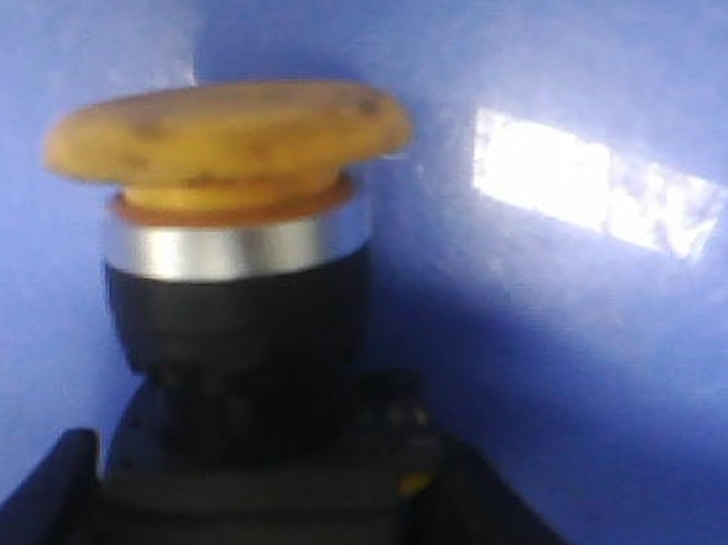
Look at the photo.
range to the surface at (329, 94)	4 inches
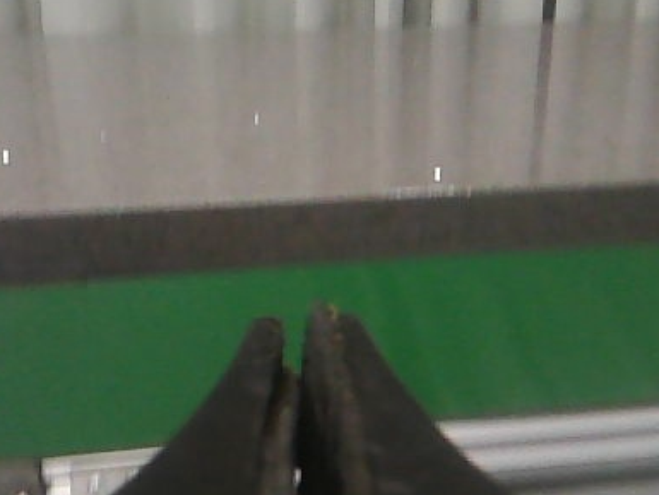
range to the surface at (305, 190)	21 inches
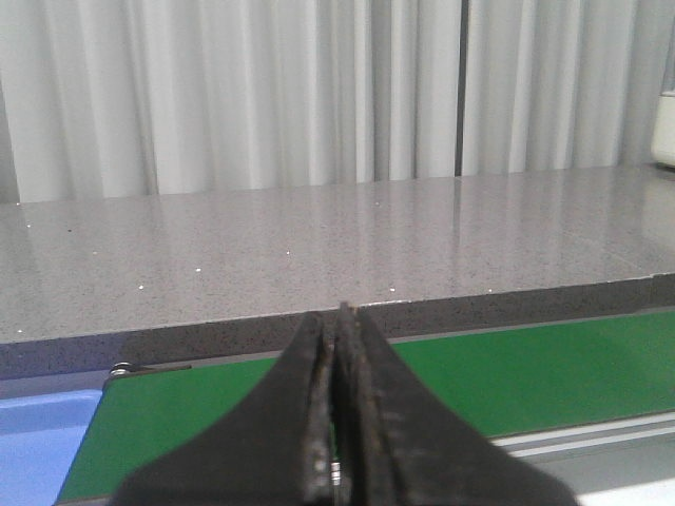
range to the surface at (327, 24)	43 inches
